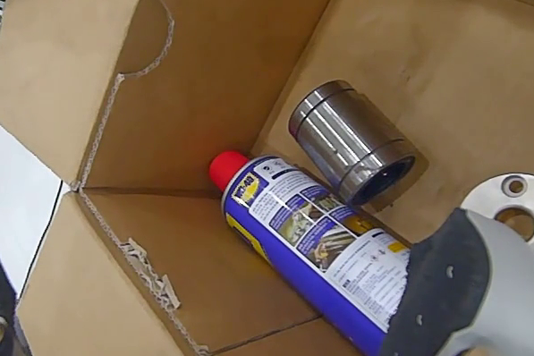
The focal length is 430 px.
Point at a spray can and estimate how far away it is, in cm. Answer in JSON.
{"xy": [343, 262], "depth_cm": 24.7}
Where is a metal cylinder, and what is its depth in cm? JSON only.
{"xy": [354, 144], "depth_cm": 25.6}
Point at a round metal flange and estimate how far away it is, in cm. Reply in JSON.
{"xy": [509, 193], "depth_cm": 22.3}
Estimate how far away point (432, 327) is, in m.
0.082
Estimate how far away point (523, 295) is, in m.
0.072
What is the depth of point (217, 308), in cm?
24.1
